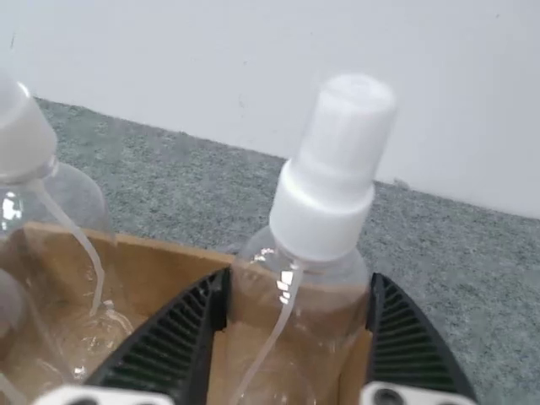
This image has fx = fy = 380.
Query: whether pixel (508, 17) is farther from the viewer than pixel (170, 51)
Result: no
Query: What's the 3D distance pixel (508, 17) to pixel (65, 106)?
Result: 0.401m
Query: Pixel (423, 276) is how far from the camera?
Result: 0.250m
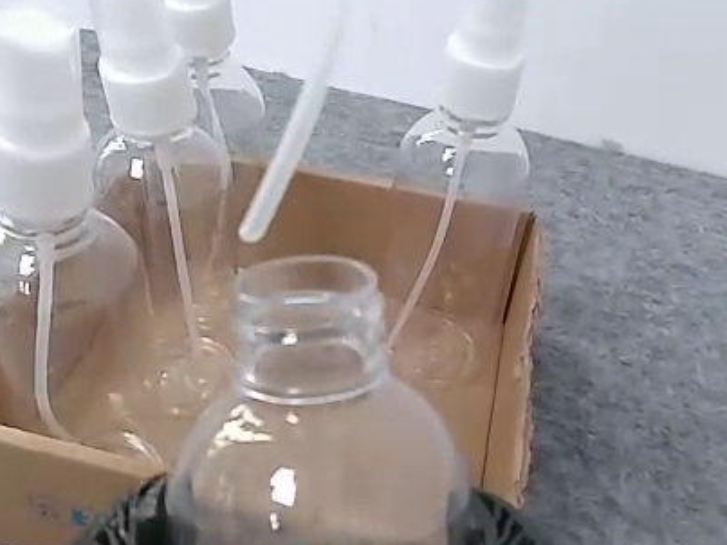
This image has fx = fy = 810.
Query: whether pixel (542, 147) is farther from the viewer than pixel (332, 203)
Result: yes
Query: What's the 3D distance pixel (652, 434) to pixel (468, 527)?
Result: 0.238m
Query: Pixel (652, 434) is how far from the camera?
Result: 0.330m
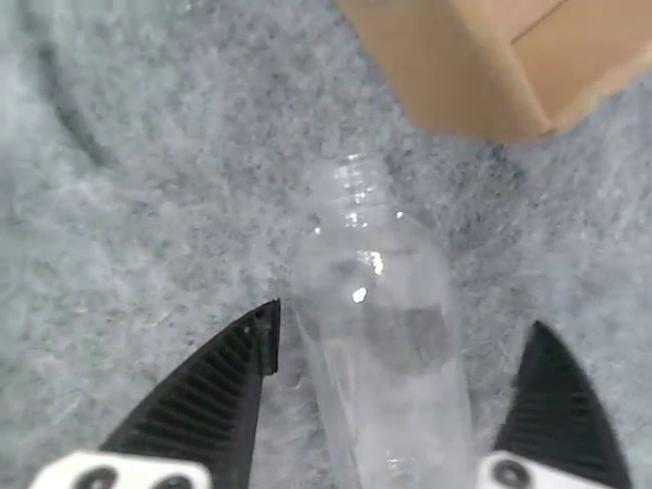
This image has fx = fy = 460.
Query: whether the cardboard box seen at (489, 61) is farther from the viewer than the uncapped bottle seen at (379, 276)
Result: no
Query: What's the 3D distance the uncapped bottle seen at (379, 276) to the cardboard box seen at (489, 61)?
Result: 0.064m
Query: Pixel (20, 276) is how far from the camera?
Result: 0.121m
